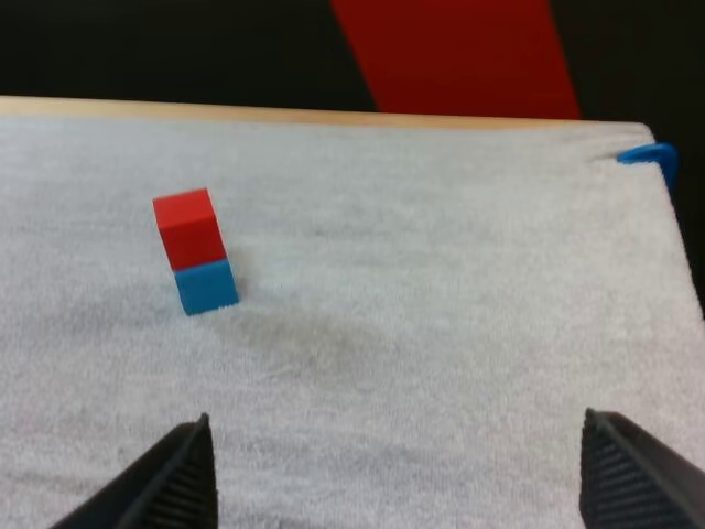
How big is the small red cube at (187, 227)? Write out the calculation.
Physical size ≈ 5.3 cm
Endpoints: (178, 194), (199, 265)
Apparent size = √((199 - 178)² + (265 - 194)²) = 74 px
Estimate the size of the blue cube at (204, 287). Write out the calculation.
Physical size ≈ 3.9 cm
Endpoints: (180, 294), (233, 280)
Apparent size = √((233 - 180)² + (294 - 280)²) = 55 px
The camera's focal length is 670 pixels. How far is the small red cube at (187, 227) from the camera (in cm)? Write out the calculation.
Depth = focal length × physical size / apparent size = 670 × 5.3 / 74 = 48.0 cm
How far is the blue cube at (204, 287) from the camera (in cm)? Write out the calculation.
Depth = focal length × physical size / apparent size = 670 × 3.9 / 55 = 47.5 cm
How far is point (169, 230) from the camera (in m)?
0.46
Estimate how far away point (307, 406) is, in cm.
43.0
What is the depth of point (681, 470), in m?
0.09
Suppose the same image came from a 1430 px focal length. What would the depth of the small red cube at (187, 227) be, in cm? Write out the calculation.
Depth = focal length × physical size / apparent size = 1430 × 5.3 / 74 = 102.4 cm
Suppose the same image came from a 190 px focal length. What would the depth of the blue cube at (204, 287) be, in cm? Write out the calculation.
Depth = focal length × physical size / apparent size = 190 × 3.9 / 55 = 13.5 cm
